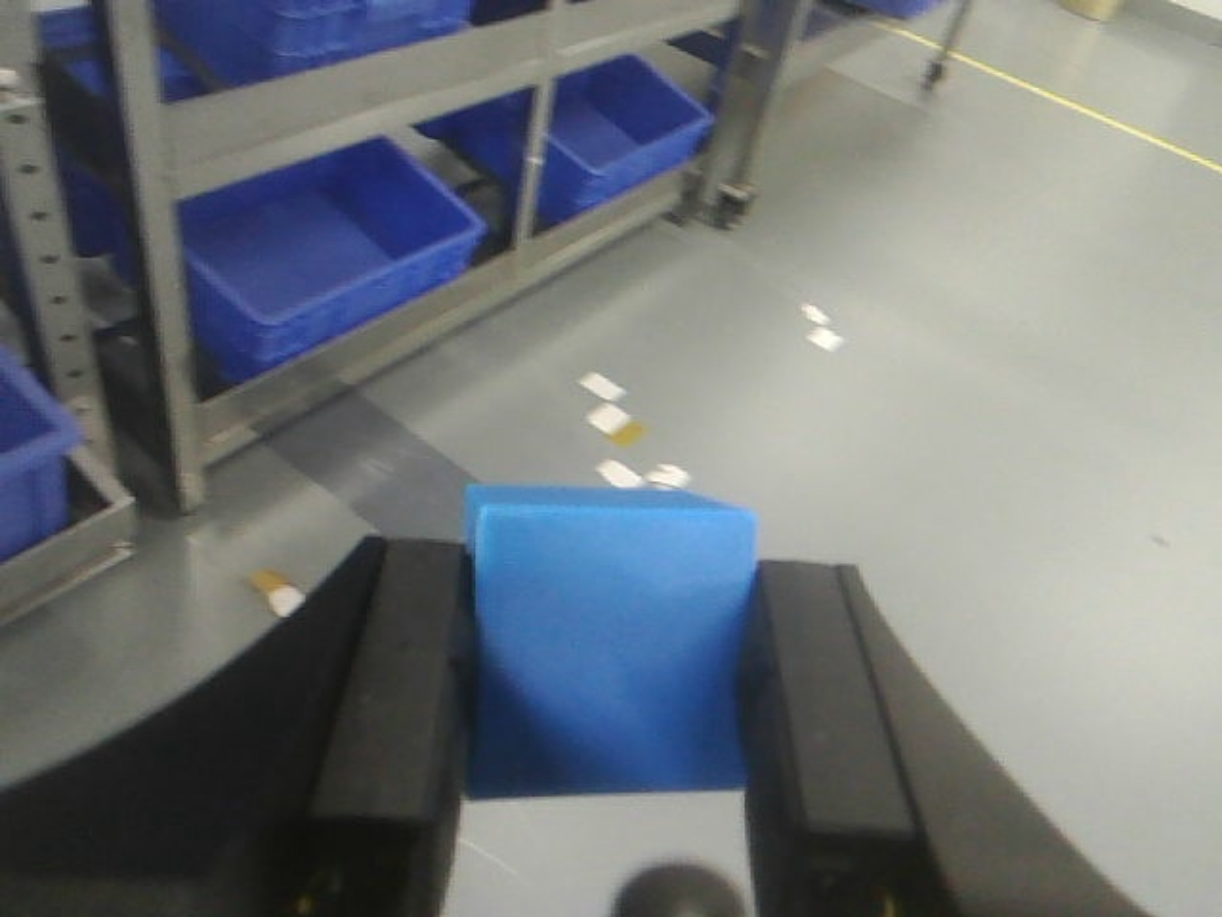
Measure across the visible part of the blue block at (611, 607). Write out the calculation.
True size ≈ 3.7 cm
Edges: (611, 490), (611, 791)
Apparent size = 791 - 490 = 301 px
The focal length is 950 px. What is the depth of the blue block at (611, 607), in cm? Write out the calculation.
Distance = focal length × true size / apparent size = 950 × 3.7 / 301 = 11.7 cm
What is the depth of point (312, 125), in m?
1.061
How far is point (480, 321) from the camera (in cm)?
167.3
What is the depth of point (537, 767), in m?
0.115
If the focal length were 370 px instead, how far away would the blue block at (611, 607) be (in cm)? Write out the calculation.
Distance = focal length × true size / apparent size = 370 × 3.7 / 301 = 4.5 cm
